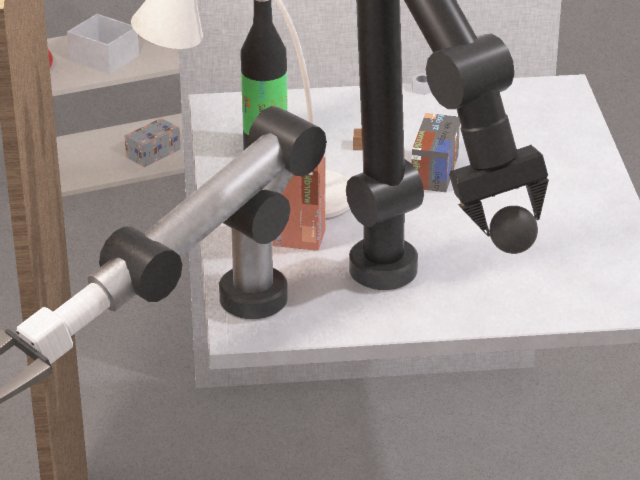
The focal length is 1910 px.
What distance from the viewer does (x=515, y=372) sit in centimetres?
414.9

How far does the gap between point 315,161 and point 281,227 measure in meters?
0.108

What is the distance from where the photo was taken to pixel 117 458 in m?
3.916

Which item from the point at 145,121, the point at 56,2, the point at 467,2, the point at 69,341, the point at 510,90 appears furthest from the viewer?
the point at 56,2

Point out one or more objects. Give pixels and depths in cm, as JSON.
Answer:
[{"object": "nut", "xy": [420, 84], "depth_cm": 338.1}]

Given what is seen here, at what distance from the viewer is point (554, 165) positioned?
10.471ft

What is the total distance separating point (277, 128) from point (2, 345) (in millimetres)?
512

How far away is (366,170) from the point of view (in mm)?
2818

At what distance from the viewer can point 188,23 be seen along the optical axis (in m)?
2.912

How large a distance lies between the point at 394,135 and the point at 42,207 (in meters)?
0.572

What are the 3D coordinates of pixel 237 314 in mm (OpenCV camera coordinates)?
(-123, 111, 2832)

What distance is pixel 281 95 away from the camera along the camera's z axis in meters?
3.157

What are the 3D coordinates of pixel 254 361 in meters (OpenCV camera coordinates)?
(-0.096, 0.177, 2.780)

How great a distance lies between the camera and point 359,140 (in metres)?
3.223

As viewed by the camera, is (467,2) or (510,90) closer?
(510,90)

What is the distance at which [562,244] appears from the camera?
117.97 inches

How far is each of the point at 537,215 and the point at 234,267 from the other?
0.483 m

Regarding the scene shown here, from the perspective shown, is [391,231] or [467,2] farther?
[467,2]
